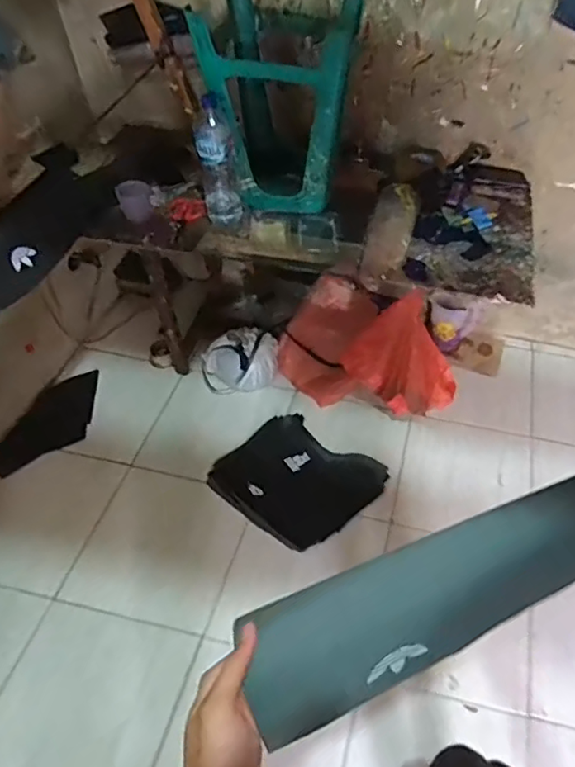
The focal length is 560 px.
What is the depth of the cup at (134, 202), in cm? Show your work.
Opposite edges: (134, 180), (134, 224)
Physical span ≈ 10.7 cm
Span in the image = 224 − 180 = 44 px
Depth = focal length × physical span ÷ span in the image = 560 × 10.7 ÷ 44 = 136.2 cm
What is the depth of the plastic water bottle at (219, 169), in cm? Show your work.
Opposite edges: (204, 94), (229, 227)
Physical span ≈ 32.8 cm
Span in the image = √((229 − 204)² + (227 − 94)²) = 135 px
Depth = focal length × physical span ÷ span in the image = 560 × 32.8 ÷ 135 = 136.1 cm
